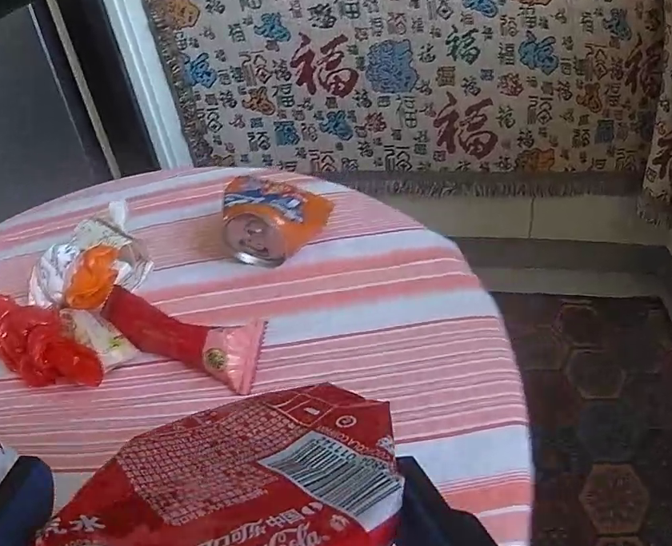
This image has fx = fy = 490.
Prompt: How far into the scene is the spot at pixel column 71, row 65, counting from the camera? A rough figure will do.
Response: The distance from the camera to the spot at pixel column 71, row 65 is 796 millimeters.

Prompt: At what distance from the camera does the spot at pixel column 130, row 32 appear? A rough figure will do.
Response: Seen from the camera, the spot at pixel column 130, row 32 lies at a depth of 760 millimeters.

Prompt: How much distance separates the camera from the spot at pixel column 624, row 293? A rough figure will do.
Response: Along the camera's viewing axis, the spot at pixel column 624, row 293 is 969 millimeters out.

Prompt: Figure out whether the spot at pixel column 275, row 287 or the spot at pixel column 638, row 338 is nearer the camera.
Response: Comparing the spot at pixel column 638, row 338 with the spot at pixel column 275, row 287, the nearer to the camera is the spot at pixel column 275, row 287.

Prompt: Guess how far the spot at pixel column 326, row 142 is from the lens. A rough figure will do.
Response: From the viewpoint of this photo, the spot at pixel column 326, row 142 is 909 millimeters away.

